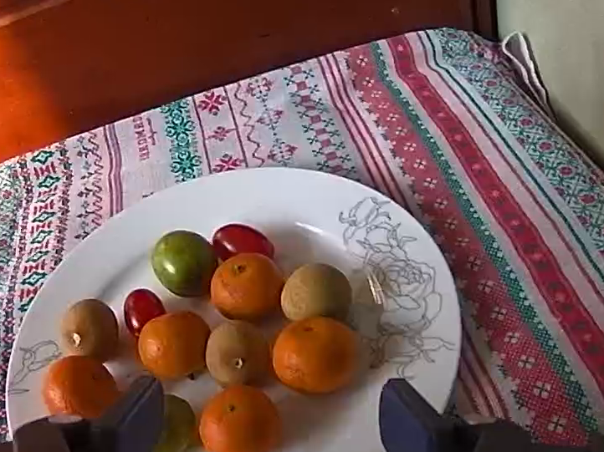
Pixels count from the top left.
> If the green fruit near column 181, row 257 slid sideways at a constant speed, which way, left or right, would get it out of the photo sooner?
left
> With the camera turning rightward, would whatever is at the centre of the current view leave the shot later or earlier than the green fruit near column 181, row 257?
later
